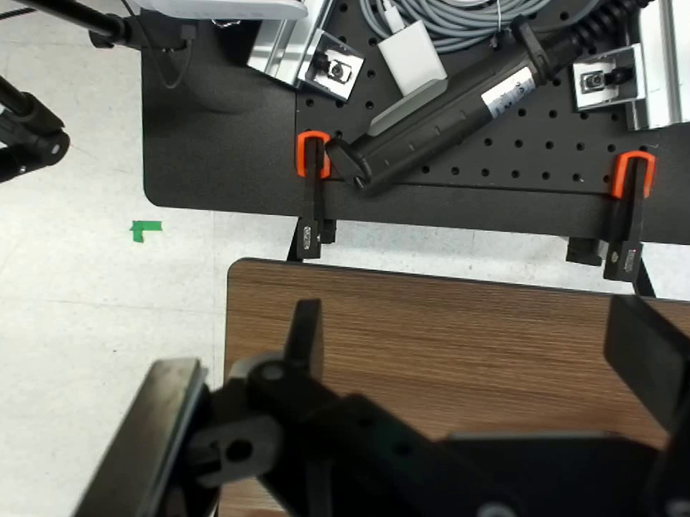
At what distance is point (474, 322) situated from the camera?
53.9 cm

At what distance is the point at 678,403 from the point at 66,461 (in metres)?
1.61

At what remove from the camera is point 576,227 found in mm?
505

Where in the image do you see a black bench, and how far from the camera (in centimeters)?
[493,205], 51.2 centimeters

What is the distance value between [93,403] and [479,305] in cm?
119.4

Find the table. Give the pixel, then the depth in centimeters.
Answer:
[464,359], 54.7 centimeters

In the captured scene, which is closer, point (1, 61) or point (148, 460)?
point (148, 460)

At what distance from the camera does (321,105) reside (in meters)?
0.51

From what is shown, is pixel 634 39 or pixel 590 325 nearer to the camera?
pixel 634 39

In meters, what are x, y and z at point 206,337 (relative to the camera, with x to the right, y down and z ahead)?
(-0.336, 0.194, 1.314)

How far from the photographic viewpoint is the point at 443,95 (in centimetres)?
46.5

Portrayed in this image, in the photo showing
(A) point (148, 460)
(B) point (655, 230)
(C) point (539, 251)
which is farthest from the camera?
(C) point (539, 251)

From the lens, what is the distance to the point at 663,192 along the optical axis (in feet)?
1.60

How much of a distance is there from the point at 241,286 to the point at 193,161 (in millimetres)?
136

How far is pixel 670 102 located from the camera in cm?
44.6

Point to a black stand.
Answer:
(26,129)

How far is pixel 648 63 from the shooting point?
1.450 ft

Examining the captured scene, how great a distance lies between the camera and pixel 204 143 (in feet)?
1.77

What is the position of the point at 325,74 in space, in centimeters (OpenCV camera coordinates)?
(-1.7, -17.4, 49.9)

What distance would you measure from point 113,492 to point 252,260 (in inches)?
18.96
